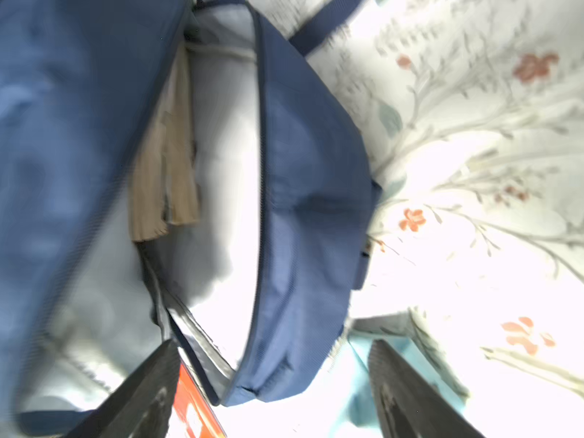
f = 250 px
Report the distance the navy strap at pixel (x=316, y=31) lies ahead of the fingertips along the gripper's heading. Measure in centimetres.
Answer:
18.6
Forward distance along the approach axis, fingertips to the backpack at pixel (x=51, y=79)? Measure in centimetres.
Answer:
5.8
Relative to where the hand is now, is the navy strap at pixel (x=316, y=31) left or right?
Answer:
right
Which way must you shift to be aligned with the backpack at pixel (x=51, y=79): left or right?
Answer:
left
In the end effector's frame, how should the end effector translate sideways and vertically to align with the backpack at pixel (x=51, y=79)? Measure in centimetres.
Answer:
left 10.2, up 9.0
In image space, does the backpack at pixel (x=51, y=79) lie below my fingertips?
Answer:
no
